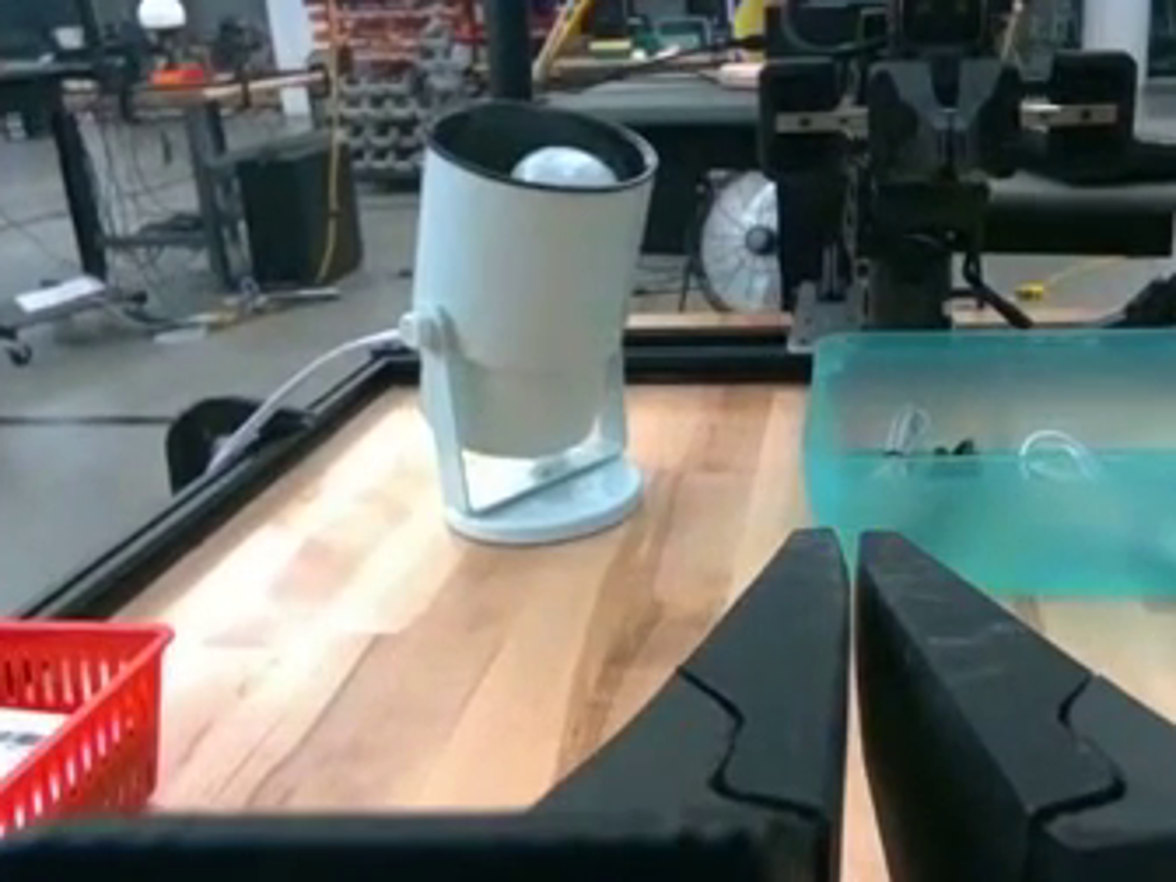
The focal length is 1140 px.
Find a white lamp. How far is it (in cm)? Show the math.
Location: (537, 173)
Edges: (514, 544), (537, 107)
Apparent size = √((537 − 514)² + (544 − 107)²) = 438 px
True size ≈ 26.4 cm
Distance = focal length × true size / apparent size = 1140 × 26.4 / 438 = 68.7 cm
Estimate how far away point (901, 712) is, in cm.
8.3
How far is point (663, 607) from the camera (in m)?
0.622
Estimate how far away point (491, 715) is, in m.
0.533
